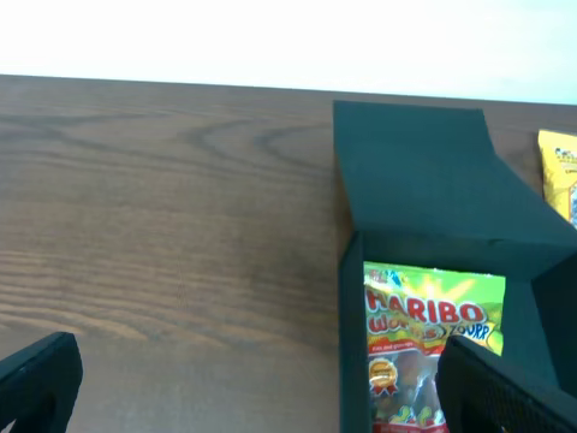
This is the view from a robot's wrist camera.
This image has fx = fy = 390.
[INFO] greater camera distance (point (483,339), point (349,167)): point (349,167)
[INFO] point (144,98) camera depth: 0.52 m
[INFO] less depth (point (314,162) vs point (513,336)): point (513,336)
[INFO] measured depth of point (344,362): 0.35 m
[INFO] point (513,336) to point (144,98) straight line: 0.51 m
